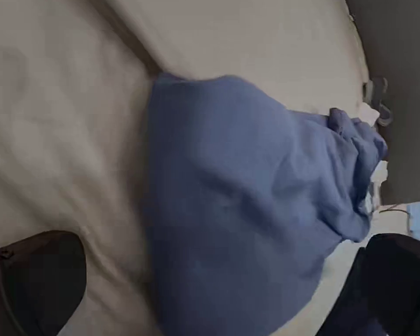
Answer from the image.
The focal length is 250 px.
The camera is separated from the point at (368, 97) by 0.613 m.
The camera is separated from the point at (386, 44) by 0.662 m.
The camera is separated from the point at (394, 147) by 0.711 m.
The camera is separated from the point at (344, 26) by 0.583 m.
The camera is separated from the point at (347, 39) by 0.589 m.
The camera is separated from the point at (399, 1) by 0.582 m.
